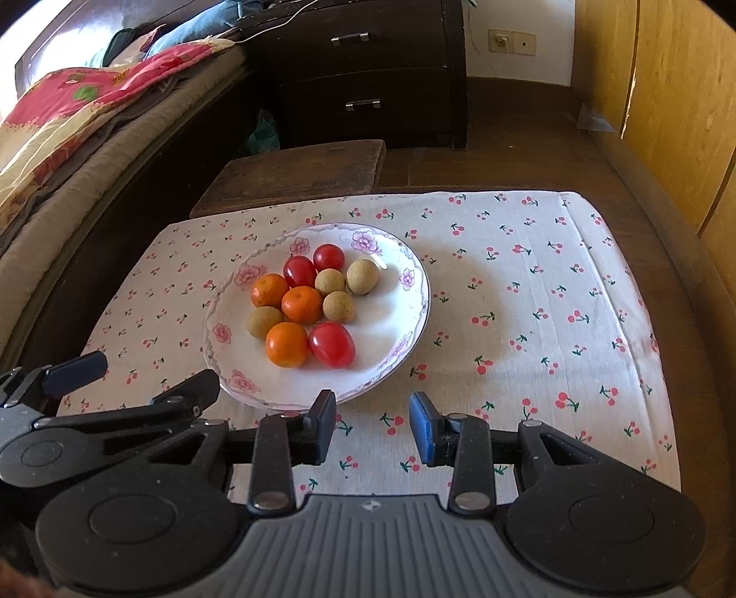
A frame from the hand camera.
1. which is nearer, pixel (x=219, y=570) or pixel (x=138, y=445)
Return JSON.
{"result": "pixel (x=219, y=570)"}
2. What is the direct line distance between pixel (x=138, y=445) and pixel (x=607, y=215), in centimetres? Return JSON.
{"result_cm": 92.9}
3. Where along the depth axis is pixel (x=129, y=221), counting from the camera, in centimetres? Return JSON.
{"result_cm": 42.2}
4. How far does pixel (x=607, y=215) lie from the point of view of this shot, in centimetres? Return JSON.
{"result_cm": 66.9}
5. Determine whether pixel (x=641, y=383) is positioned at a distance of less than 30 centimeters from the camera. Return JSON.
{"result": true}
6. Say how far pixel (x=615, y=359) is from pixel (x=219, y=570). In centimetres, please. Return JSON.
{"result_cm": 27.1}
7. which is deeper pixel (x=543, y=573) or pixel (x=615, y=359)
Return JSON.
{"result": "pixel (x=615, y=359)"}
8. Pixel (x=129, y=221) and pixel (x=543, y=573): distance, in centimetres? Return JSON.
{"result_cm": 59.0}
